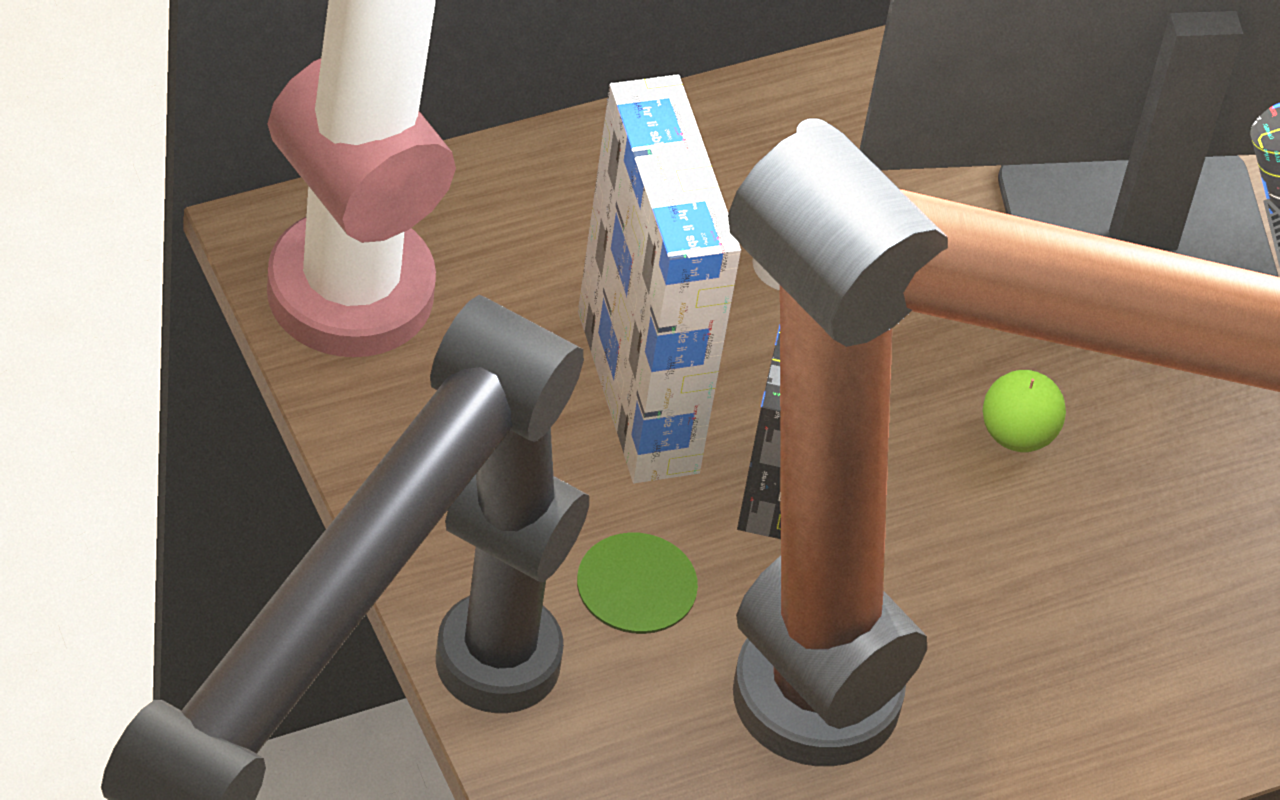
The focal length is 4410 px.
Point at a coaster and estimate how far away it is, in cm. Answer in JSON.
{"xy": [637, 583], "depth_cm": 347.4}
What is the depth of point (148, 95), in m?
4.88
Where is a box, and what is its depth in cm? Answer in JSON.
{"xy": [657, 278], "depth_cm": 336.4}
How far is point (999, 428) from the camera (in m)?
3.56
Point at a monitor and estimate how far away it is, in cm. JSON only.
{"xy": [1089, 112], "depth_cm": 361.9}
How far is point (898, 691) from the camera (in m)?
3.38
